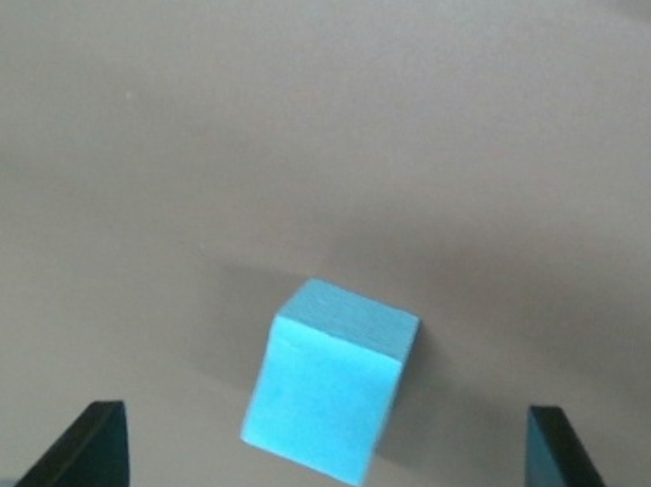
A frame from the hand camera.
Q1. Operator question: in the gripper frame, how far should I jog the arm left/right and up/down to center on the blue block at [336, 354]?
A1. Left: 0.6 cm, down: 3.2 cm.

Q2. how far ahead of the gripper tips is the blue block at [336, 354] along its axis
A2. 12.5 cm.

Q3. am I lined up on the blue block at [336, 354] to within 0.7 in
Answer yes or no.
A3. No.

